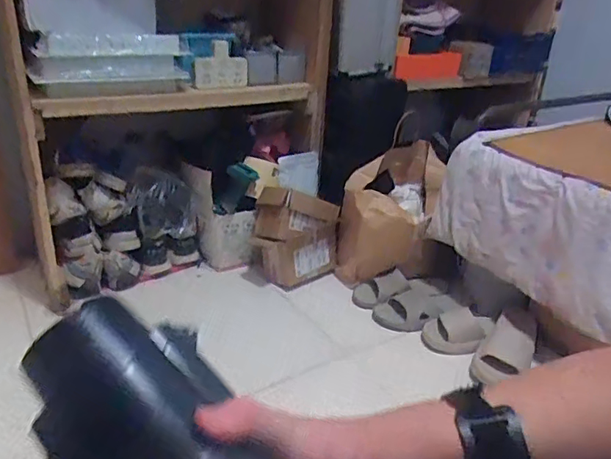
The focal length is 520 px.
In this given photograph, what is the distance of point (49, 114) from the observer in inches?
44.39

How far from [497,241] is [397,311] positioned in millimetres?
307

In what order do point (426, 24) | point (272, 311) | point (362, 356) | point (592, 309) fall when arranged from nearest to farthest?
point (592, 309) < point (362, 356) < point (272, 311) < point (426, 24)

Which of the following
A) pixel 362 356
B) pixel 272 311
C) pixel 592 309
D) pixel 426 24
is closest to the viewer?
pixel 592 309

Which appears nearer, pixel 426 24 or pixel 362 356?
pixel 362 356

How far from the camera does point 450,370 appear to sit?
1225 mm

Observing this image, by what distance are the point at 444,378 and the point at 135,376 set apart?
104.9 centimetres

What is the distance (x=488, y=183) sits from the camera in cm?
125.6

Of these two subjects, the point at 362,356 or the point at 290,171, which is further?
the point at 290,171

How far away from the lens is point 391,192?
1522 mm

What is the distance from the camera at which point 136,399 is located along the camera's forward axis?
0.285 meters

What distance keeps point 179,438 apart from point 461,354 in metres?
1.068

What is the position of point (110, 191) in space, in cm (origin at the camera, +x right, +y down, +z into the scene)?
(-50.0, -9.8, 133.9)

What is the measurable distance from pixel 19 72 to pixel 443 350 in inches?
44.07

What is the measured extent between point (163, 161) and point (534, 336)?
1.033 m

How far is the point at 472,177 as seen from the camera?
4.232 feet

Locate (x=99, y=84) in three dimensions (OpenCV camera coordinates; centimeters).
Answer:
(-45.6, -32.0, 115.5)

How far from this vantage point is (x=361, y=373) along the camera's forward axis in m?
1.233

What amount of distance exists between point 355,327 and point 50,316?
789 millimetres

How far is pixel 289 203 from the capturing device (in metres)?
1.364

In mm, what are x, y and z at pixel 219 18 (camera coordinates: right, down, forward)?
(-257, -627, 1553)

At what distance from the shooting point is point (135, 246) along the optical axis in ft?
4.643

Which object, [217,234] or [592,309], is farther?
[217,234]
